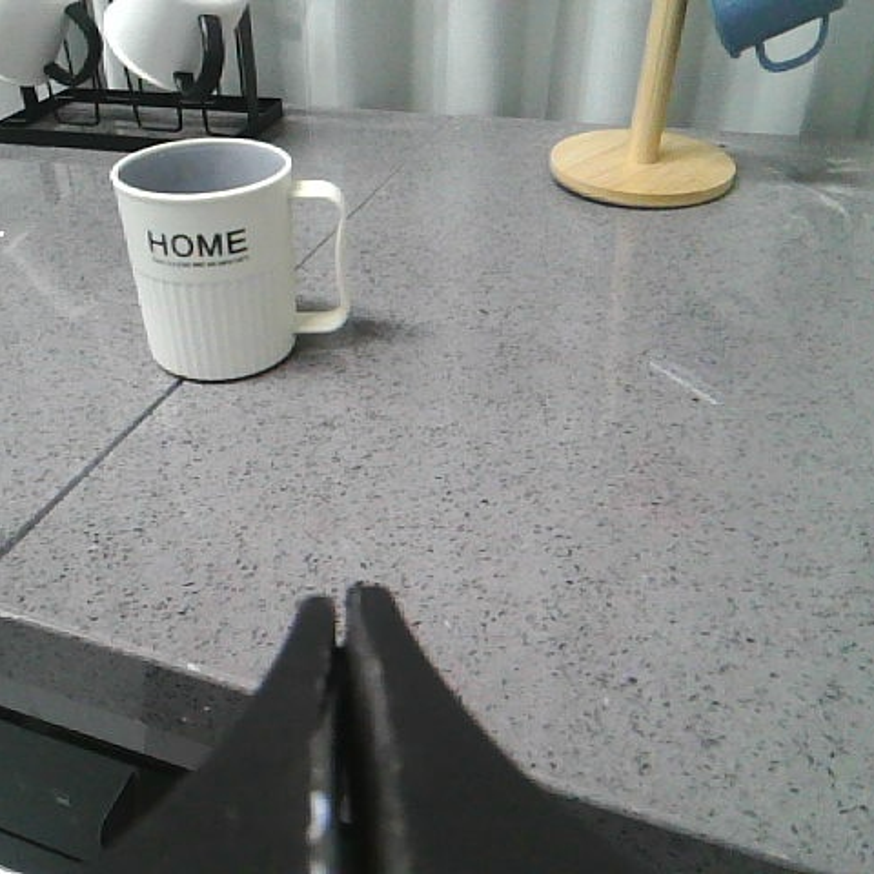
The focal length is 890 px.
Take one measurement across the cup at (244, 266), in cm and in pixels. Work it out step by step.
True span ~ 11.5 cm
Edge pixels: (216, 139), (267, 367)
Span in pixels = sqrt((267 - 216)**2 + (367 - 139)**2) = 234 px
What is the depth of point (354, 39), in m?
0.817
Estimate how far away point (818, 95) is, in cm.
72.3
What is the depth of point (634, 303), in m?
0.492
